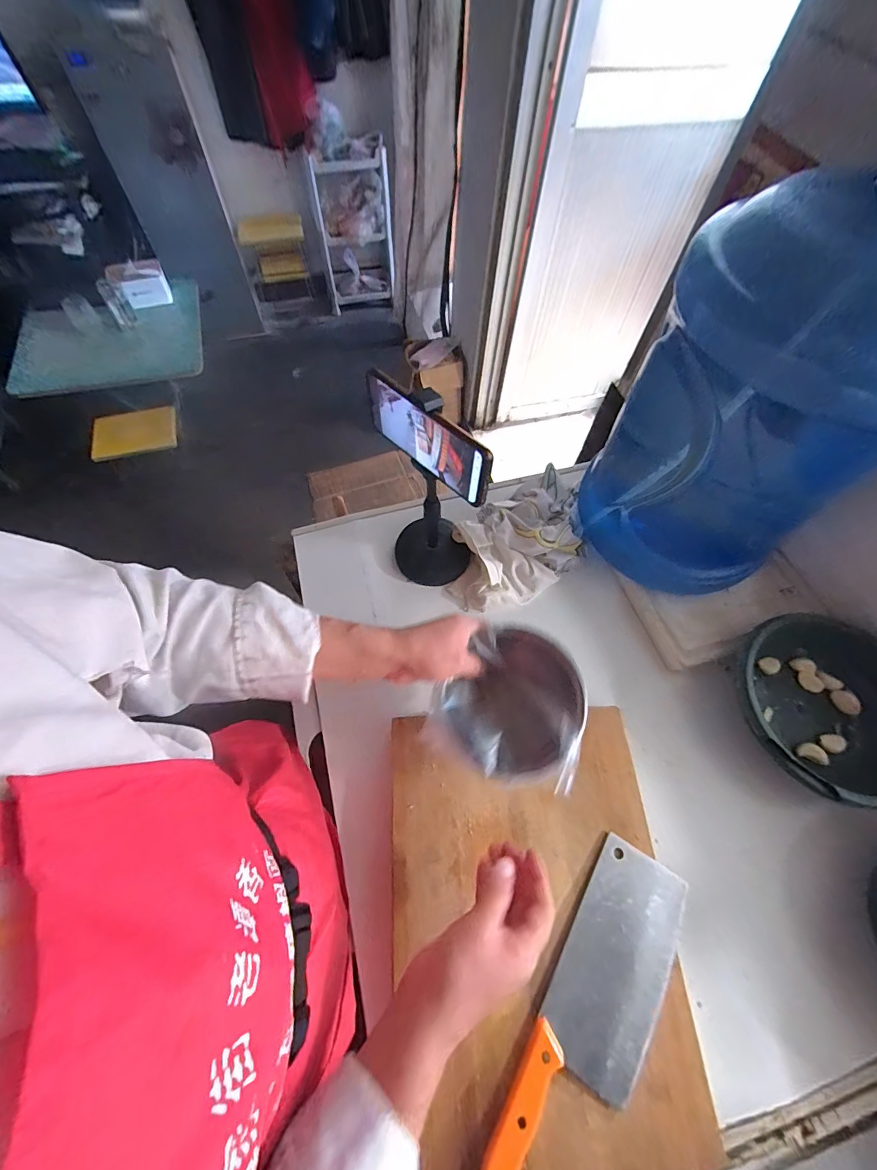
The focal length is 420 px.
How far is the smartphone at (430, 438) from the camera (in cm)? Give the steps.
Opposite edges: (369, 399), (490, 482)
Actual size across the view ≈ 14.6 cm
Size in pixels = sqrt((490 - 369)^2 + (482 - 399)^2) = 147 px
Depth = focal length * actual size / size in pixels = 420 * 14.6 / 147 = 41.7 cm
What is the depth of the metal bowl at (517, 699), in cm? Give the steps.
Opposite edges: (509, 625), (510, 783)
Actual size across the view ≈ 15.4 cm
Size in pixels = sqrt((510 - 509)^2 + (783 - 625)^2) = 158 px
Depth = focal length * actual size / size in pixels = 420 * 15.4 / 158 = 40.9 cm
